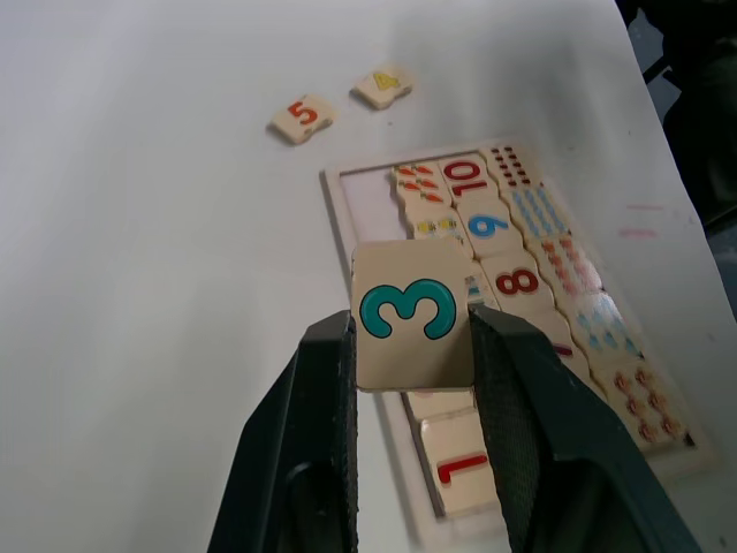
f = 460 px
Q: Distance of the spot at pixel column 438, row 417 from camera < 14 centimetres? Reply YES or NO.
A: NO
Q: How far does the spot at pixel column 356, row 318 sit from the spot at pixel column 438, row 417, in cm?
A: 10.7 centimetres
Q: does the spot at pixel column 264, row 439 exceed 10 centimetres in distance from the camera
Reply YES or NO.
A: NO
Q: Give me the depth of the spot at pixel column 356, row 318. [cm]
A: 9.9 centimetres
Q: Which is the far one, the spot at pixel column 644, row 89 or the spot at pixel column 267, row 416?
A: The spot at pixel column 644, row 89
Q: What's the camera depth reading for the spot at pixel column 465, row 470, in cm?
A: 17.8 centimetres
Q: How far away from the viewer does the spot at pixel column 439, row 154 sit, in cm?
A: 27.3 centimetres
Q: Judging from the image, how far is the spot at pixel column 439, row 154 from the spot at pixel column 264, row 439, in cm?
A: 23.6 centimetres
